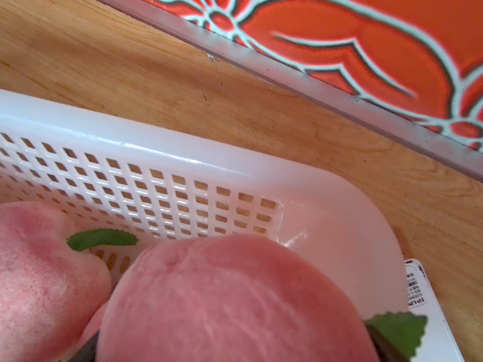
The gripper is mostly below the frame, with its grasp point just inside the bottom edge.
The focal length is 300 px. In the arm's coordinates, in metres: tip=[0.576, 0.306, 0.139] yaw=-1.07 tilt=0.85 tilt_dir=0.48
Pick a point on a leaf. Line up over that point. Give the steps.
Leaf: at (401, 326)
Spot straight below the gripper: (233, 323)
Offset right in the picture ~ 0.055 m
Offset up in the picture ~ 0.005 m
Picture right, in the arm's axes = (cos(yaw), sin(yaw)) = (cos(-1.07), sin(-1.07)) = (0.480, -0.877)
Picture up, in the arm's axes = (-sin(yaw), cos(yaw)) = (0.877, 0.480)
Move = offset right * picture right + offset up * picture up = 0.055 * (0.480, -0.877) + 0.005 * (0.877, 0.480) = (0.031, -0.046) m
Target = tip + move = (0.576, 0.306) + (0.031, -0.046) = (0.607, 0.260) m
Length of the move = sqrt(0.031**2 + (-0.046)**2) = 0.055 m
Lined up to begin with (within 0.02 m)? 0.055 >= 0.02, so no
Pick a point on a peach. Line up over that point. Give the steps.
Peach: at (17, 291)
Spot straight below the gripper: (233, 323)
Offset right in the picture ~ -0.097 m
Offset up in the picture ~ 0.015 m
Picture right, in the arm's axes = (cos(yaw), sin(yaw)) = (cos(-1.07), sin(-1.07)) = (0.480, -0.877)
Picture up, in the arm's axes = (-sin(yaw), cos(yaw)) = (0.877, 0.480)
Move = offset right * picture right + offset up * picture up = -0.097 * (0.480, -0.877) + 0.015 * (0.877, 0.480) = (-0.033, 0.092) m
Target = tip + move = (0.576, 0.306) + (-0.033, 0.092) = (0.543, 0.398) m
Length of the move = sqrt((-0.033)**2 + 0.092**2) = 0.098 m
Lined up to begin with (within 0.02 m)? 0.098 >= 0.02, so no
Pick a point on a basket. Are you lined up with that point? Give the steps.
Basket: at (144, 179)
Spot straight below the gripper: (233, 323)
Offset right in the picture ~ -0.045 m
Offset up in the picture ~ 0.062 m
Picture right, in the arm's axes = (cos(yaw), sin(yaw)) = (cos(-1.07), sin(-1.07)) = (0.480, -0.877)
Picture up, in the arm's axes = (-sin(yaw), cos(yaw)) = (0.877, 0.480)
Move = offset right * picture right + offset up * picture up = -0.045 * (0.480, -0.877) + 0.062 * (0.877, 0.480) = (0.033, 0.069) m
Target = tip + move = (0.576, 0.306) + (0.033, 0.069) = (0.609, 0.375) m
Length of the move = sqrt(0.033**2 + 0.069**2) = 0.076 m
Lined up (within 0.02 m)? 0.076 >= 0.02, so no
